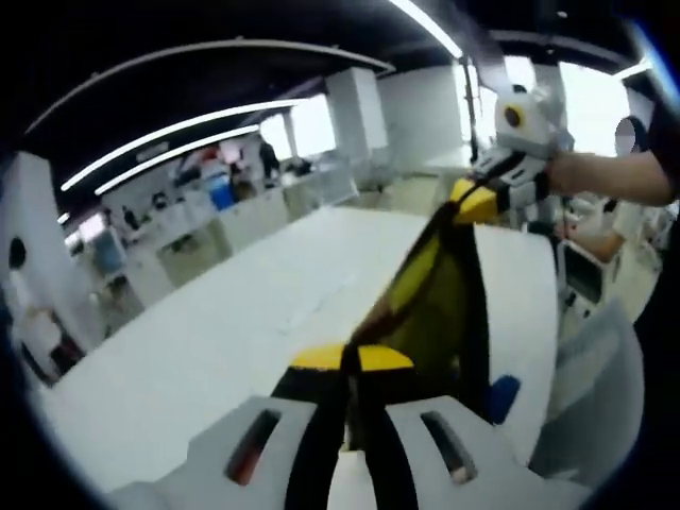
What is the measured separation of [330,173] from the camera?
2707mm

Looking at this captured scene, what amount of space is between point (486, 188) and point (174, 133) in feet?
20.108

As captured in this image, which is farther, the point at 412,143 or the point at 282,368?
the point at 412,143

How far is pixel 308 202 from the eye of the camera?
2513mm

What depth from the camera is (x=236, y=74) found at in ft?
8.436

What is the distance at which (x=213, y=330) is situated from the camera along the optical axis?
531 mm

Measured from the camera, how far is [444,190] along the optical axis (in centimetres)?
230.5

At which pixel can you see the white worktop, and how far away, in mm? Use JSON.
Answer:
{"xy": [213, 340], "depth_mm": 497}

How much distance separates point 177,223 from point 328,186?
176.9 centimetres

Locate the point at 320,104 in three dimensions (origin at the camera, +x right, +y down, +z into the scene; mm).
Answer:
(-648, -3324, 4416)

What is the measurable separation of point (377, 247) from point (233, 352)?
0.575m

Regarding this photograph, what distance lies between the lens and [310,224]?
111.7 cm

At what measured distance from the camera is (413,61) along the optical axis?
11.181ft

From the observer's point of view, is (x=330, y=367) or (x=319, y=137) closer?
(x=330, y=367)

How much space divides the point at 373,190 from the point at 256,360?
340.4 centimetres

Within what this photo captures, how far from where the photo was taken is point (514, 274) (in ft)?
1.650

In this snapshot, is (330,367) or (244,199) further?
(244,199)

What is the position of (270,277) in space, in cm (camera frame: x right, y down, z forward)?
(-26.8, 9.9, 73.9)
